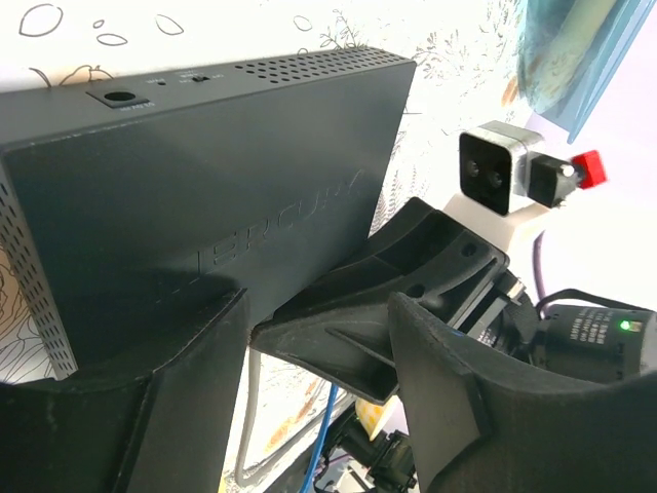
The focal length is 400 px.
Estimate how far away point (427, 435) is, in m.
0.095
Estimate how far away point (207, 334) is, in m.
0.099
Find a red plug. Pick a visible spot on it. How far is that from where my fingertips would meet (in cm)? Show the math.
Where the fingertips would meet: pixel (316, 299), depth ~ 14.9 cm
Red plug: pixel (589, 159), depth ~ 19.9 cm
Forward = object depth - fingertip depth = 19.9 - 14.9 = 5.0 cm
Right of the fingertips ~ 13.6 cm
Down from the fingertips ~ -6.3 cm
Straight-line distance = sqrt(forward**2 + right**2 + down**2) = sqrt(5.0**2 + 13.6**2 + (-6.3)**2) = 15.8 cm
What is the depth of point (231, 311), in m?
0.122
